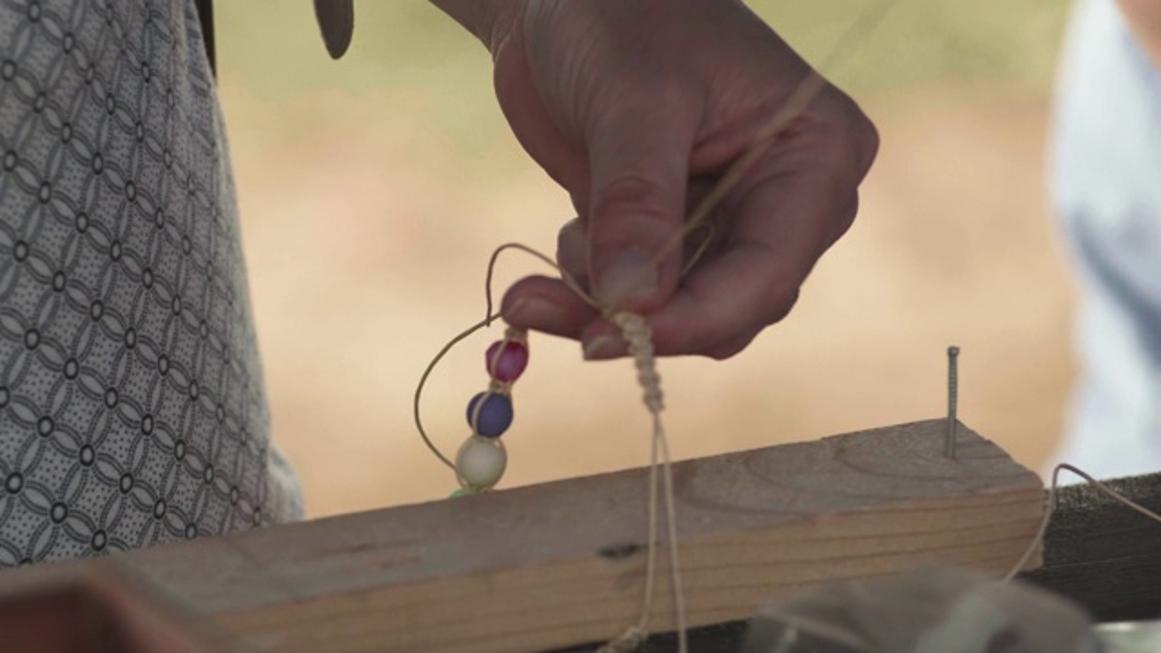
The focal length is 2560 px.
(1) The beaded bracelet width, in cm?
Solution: 1.2
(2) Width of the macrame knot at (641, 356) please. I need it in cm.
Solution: 0.5
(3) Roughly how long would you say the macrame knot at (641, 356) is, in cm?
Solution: 2.7
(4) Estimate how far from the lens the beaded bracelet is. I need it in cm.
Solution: 70.2
